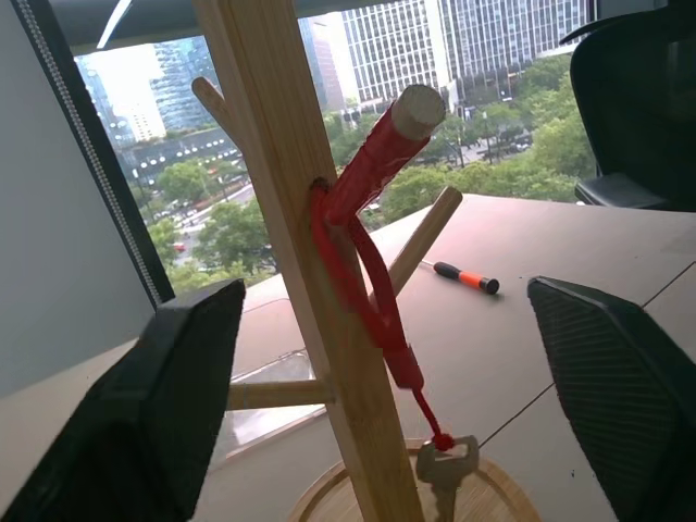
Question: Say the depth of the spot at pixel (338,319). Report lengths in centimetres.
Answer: About 14.6 cm

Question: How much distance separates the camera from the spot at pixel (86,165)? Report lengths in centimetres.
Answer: About 63.5 cm

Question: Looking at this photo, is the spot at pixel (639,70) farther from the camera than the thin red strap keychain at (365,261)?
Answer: Yes

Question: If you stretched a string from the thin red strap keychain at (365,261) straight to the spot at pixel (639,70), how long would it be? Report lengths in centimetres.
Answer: About 99.5 cm

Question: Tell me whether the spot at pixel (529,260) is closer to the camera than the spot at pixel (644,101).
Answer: Yes

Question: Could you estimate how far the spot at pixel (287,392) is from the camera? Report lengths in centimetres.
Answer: About 16.7 cm

